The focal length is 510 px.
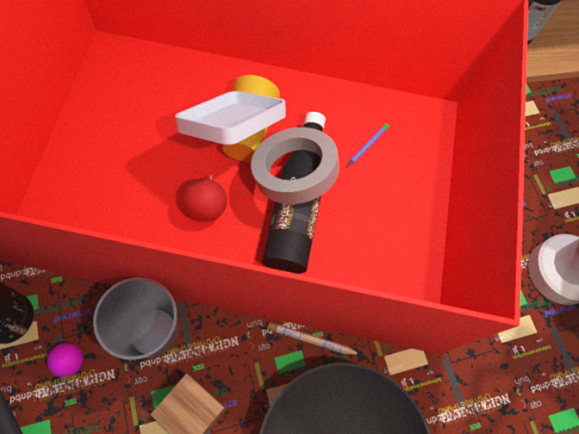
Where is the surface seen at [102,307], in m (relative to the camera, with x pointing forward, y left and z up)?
(0.565, 0.209, -0.102)

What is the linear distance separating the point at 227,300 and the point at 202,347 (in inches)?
3.14

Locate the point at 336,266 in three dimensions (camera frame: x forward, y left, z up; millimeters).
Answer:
(695, -64, -68)

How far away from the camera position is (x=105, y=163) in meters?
0.73

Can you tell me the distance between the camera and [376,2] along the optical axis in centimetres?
65.6

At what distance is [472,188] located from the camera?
650 mm

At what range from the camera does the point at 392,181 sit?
0.75 meters

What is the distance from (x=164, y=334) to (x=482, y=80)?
0.55 m

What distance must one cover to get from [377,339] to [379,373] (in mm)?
77

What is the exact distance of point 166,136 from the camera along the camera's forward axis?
753 millimetres

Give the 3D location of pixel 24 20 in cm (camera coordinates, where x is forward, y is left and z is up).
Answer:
(62.3, 32.8, 24.3)

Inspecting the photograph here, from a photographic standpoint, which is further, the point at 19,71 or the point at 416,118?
the point at 416,118

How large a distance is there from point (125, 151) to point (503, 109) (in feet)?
1.68

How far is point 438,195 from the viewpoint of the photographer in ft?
2.44

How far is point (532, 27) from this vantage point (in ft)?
2.61

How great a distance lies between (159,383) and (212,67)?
1.574ft

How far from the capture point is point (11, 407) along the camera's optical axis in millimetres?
608

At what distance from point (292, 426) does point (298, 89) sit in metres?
0.49

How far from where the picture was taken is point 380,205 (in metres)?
0.73
